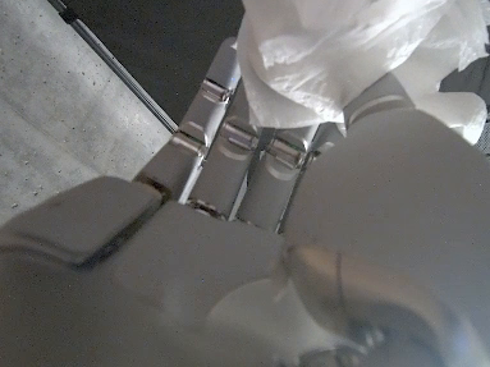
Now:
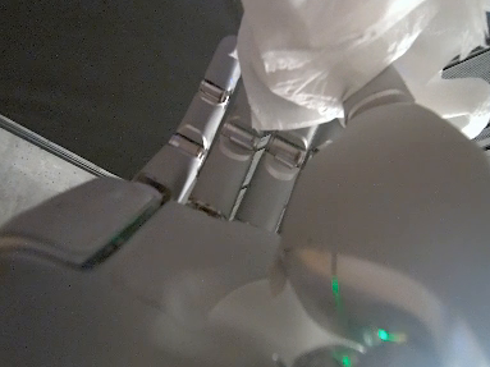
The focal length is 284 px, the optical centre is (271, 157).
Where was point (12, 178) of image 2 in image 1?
[113, 121]
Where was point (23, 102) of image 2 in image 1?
[139, 57]
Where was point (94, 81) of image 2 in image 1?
[203, 49]
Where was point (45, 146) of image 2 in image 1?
[143, 98]
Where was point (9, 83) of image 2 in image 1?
[134, 37]
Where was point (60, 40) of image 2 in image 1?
[189, 6]
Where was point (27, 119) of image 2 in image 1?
[136, 72]
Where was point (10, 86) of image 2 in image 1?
[134, 40]
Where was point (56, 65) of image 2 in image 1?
[178, 29]
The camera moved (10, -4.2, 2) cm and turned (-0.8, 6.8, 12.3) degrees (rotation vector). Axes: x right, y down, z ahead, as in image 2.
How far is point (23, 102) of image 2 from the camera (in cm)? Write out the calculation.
In image 1: (139, 57)
Lens distortion: small, but non-square pixels can throw off triangulation
Estimated depth ≈ 61.6 cm
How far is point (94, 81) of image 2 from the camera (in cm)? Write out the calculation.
In image 1: (203, 49)
Lens distortion: small, but non-square pixels can throw off triangulation
Estimated depth ≈ 60.6 cm
